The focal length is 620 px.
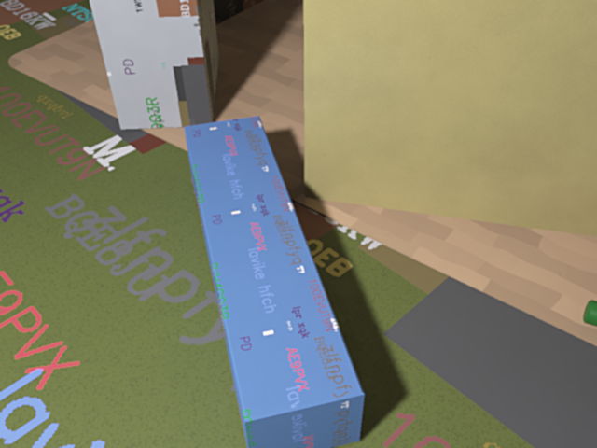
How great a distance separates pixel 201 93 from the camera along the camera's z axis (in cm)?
39.4

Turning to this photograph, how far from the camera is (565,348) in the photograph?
279 millimetres

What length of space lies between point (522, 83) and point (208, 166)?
0.158 meters

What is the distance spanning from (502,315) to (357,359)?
0.074 metres

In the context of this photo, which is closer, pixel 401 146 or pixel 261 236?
pixel 261 236

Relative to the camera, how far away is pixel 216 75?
1.504ft

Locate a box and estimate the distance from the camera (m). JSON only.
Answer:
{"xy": [270, 296], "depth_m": 0.256}

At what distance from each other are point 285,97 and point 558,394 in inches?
10.48

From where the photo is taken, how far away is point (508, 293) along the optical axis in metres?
0.301

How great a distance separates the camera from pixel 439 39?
27.6 centimetres

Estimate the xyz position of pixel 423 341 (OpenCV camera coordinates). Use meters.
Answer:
(0.057, 0.054, 0.283)

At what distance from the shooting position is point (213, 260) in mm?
271

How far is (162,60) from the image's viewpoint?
0.377m

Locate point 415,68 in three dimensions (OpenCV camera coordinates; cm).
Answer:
(5.5, -7.2, 28.8)

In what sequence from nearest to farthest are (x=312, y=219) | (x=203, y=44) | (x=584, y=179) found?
(x=584, y=179) < (x=312, y=219) < (x=203, y=44)

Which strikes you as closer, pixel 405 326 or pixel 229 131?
pixel 405 326

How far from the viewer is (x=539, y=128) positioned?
11.60 inches

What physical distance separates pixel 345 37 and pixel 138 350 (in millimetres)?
172
